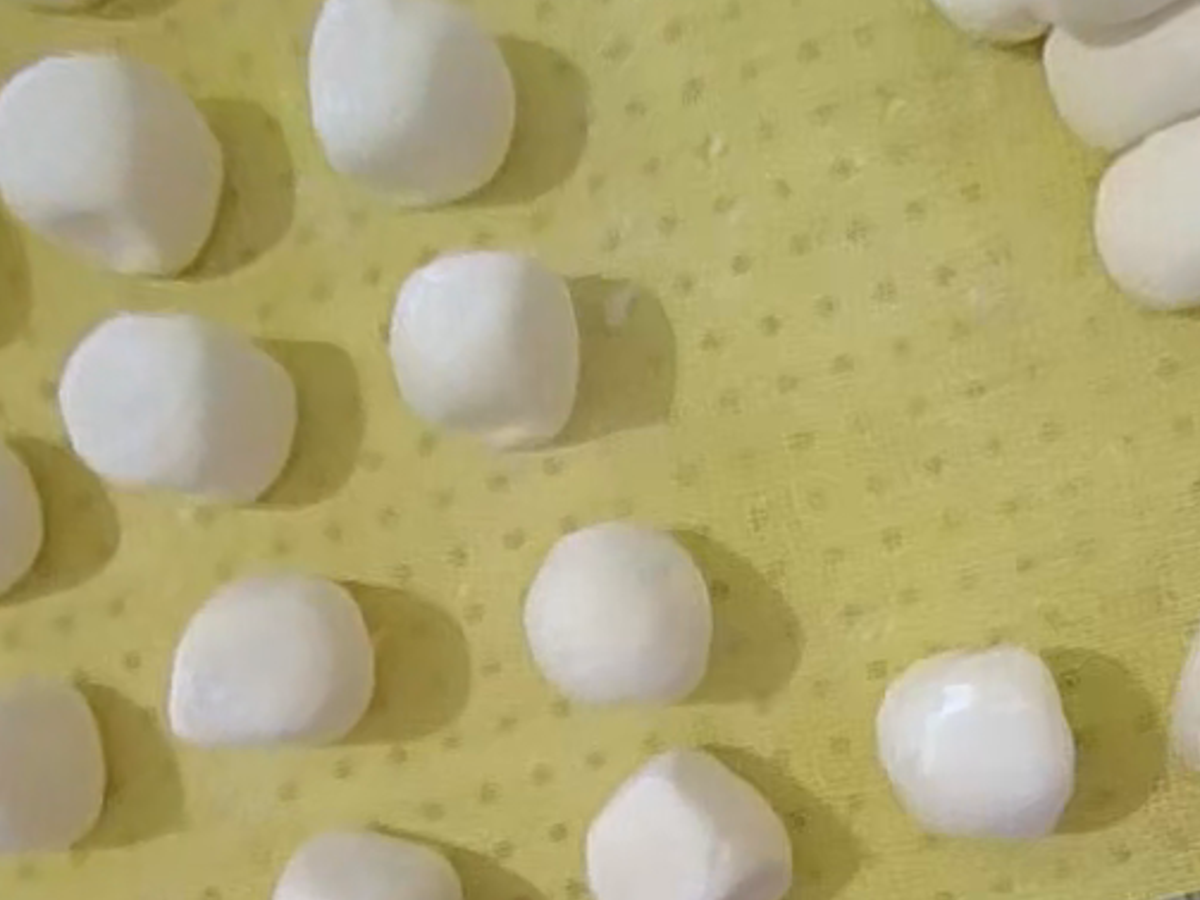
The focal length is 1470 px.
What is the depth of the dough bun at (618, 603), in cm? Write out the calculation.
Edge pixels: (521, 614), (714, 614)
Actual size ≈ 6.3 cm
Size in pixels = 714 − 521 = 193 px
Distance = focal length × actual size ÷ size in pixels = 1470 × 6.3 ÷ 193 = 48.0 cm
